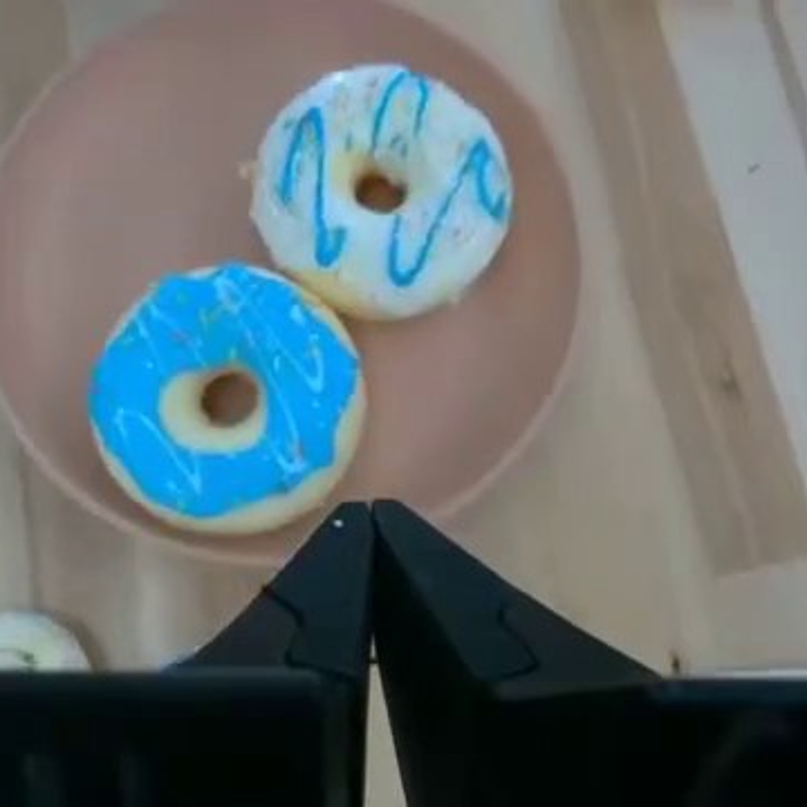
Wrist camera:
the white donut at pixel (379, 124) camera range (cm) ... 21.8
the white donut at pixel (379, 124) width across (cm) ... 7.7
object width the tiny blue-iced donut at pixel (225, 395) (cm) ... 7.8
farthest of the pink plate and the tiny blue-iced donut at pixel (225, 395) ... pink plate
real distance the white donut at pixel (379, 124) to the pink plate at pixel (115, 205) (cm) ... 9.3
